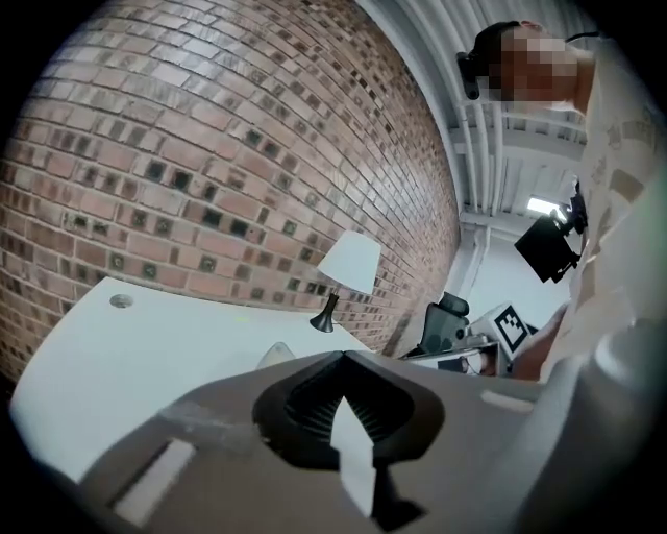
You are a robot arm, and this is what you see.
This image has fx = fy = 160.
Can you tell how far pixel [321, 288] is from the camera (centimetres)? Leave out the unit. 64.3
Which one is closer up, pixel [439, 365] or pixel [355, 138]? pixel [439, 365]
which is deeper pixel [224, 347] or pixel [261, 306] pixel [261, 306]
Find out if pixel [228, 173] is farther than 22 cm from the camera yes
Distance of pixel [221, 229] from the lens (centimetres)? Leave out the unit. 35.1
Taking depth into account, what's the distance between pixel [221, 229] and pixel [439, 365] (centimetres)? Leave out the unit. 51.6
